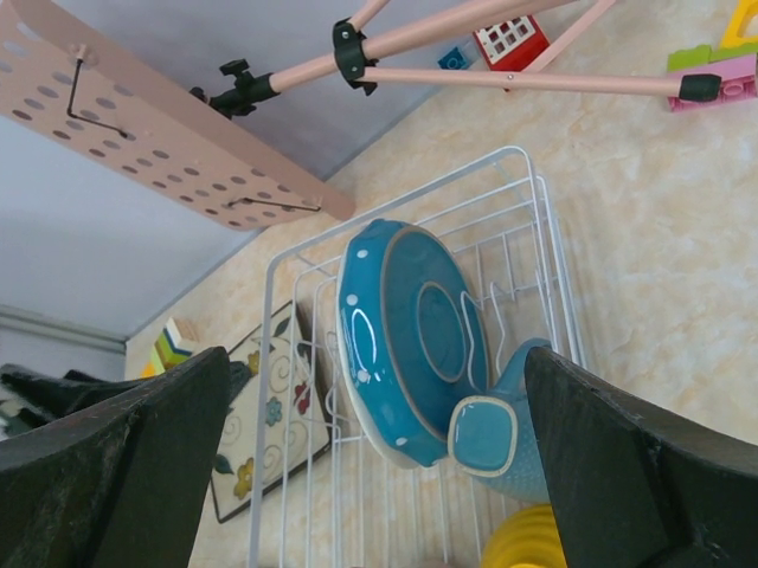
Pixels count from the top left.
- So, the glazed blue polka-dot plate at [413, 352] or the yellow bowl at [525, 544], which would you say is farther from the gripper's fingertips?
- The yellow bowl.
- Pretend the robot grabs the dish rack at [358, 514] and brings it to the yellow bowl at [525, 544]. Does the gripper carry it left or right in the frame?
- Right.
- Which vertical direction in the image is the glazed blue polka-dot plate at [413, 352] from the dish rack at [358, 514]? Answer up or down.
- Up.
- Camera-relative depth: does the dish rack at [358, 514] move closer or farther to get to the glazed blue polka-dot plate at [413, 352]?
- Closer.
